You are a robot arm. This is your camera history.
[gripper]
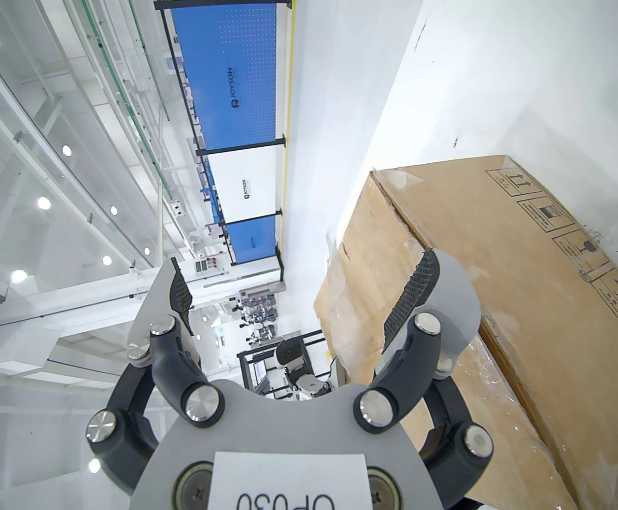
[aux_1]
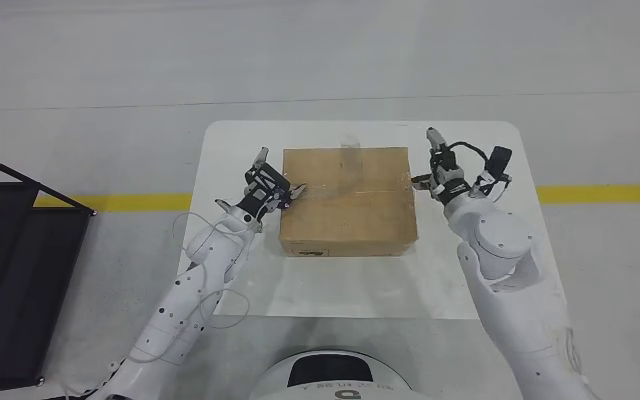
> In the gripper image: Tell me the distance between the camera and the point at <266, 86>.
252 cm
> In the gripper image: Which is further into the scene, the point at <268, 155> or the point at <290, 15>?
the point at <268, 155>
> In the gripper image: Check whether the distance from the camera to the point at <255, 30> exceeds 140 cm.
yes
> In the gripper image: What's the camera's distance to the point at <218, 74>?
230 cm
